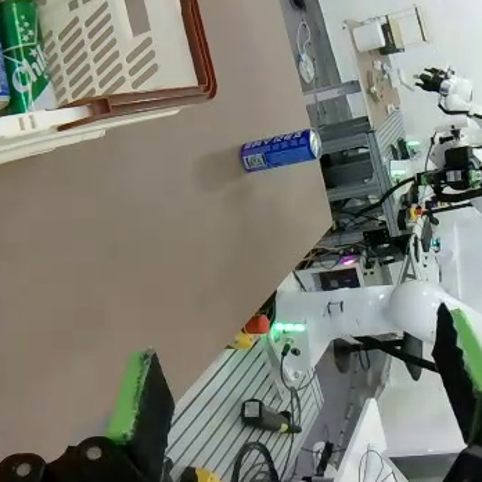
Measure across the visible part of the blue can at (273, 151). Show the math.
Real size ≈ 13.6 cm
Opposite edges: (241, 159), (319, 142)
Size in the image = √((319 - 241)² + (159 - 142)²) = 80 px
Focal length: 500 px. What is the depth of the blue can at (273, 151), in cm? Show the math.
Depth = focal length × real size / size in the image = 500 × 13.6 / 80 = 85.0 cm
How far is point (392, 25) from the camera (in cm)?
277.0
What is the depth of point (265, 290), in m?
0.862
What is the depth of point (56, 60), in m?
0.436
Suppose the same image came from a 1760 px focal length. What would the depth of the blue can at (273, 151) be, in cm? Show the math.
Depth = focal length × real size / size in the image = 1760 × 13.6 / 80 = 299.2 cm
